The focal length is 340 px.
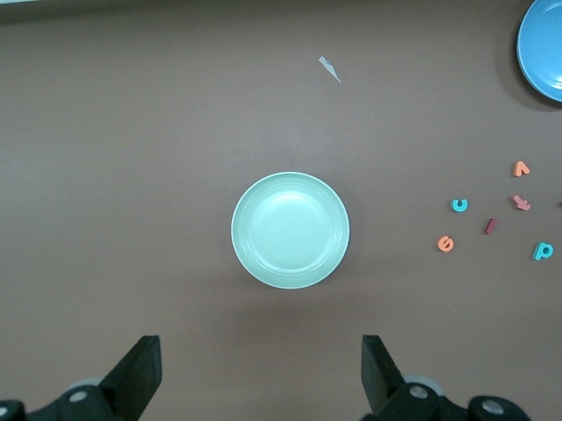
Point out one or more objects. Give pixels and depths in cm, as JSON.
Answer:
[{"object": "green plate", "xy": [290, 231], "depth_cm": 58.5}]

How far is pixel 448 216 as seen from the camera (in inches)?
23.06

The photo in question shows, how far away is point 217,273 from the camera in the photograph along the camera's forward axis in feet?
1.968

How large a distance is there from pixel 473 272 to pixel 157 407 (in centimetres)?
61.7

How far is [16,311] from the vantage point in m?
0.612

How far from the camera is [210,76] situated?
0.580 m

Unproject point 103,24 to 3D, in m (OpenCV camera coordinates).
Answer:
(-0.310, -0.325, 0.578)

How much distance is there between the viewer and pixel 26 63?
1.918 ft

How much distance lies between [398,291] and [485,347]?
0.186 m

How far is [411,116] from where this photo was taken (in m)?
0.577

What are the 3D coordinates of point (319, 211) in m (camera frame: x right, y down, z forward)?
(0.060, -0.004, 0.581)

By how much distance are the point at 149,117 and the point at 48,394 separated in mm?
538

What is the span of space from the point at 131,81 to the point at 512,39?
2.132 ft

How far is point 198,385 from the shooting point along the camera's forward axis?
61.3 cm

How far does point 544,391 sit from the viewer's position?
23.63 inches
